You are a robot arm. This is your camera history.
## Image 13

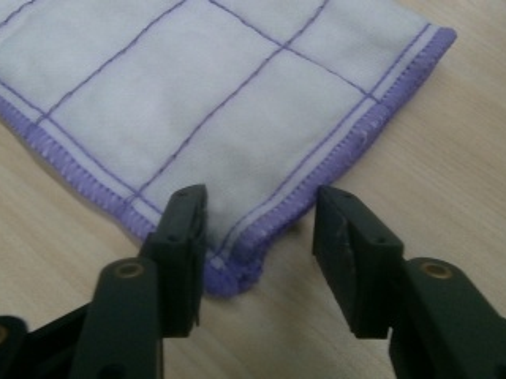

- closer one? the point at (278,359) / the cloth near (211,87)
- The point at (278,359)
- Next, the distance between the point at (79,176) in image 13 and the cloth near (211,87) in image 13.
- 5.9cm
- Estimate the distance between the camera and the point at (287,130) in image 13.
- 12.8cm
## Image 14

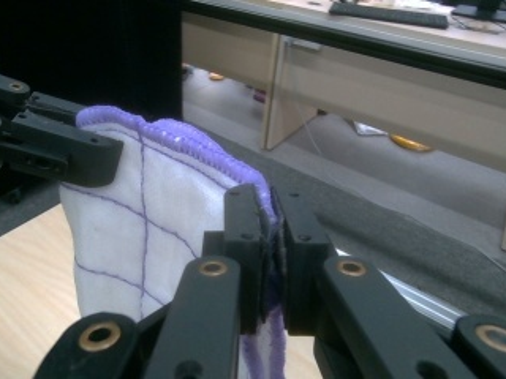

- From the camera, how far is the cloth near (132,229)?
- 15.5cm
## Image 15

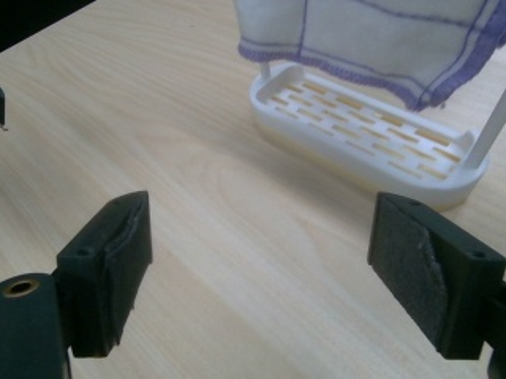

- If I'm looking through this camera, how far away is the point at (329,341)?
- 17.8cm
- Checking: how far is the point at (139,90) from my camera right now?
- 32.7cm
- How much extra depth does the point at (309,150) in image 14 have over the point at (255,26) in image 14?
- 86.8cm
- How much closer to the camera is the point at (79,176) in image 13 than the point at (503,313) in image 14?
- 112.1cm
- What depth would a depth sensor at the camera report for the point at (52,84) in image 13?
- 12.8cm
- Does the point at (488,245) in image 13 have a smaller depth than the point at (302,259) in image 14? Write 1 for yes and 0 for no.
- 0
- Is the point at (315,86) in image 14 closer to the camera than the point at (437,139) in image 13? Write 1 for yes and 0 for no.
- 0
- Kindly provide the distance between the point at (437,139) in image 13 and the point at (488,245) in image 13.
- 4.2cm
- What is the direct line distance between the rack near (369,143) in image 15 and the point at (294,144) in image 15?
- 5.0cm
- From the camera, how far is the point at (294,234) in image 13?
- 11.7cm
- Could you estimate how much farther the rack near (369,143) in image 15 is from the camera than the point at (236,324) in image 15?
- 5.1cm
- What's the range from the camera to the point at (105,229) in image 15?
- 7.4cm
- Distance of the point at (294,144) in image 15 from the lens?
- 24.8cm
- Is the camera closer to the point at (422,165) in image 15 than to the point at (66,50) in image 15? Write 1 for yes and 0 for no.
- 1
